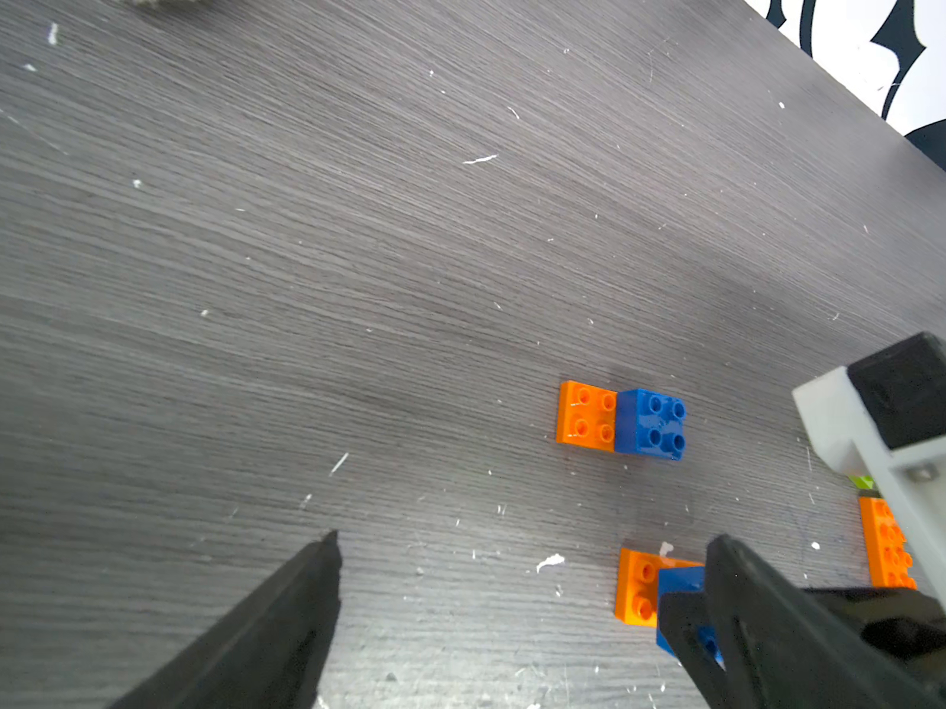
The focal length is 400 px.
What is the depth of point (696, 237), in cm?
31.0
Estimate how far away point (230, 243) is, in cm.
17.6
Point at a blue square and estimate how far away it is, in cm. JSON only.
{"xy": [650, 415], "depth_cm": 21.2}
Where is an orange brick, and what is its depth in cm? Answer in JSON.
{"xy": [638, 594], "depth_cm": 20.9}
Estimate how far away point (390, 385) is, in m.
0.191
